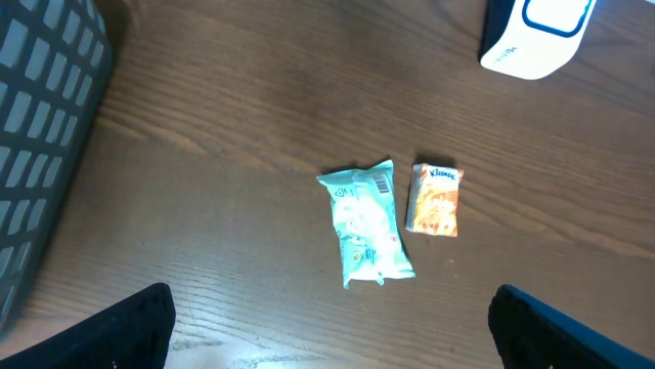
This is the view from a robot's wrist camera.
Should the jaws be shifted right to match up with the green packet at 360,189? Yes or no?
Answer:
Yes.
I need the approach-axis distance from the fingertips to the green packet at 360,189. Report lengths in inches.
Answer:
9.0
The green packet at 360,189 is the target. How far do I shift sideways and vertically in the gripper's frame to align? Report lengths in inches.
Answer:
1.2 to the right, 3.1 down
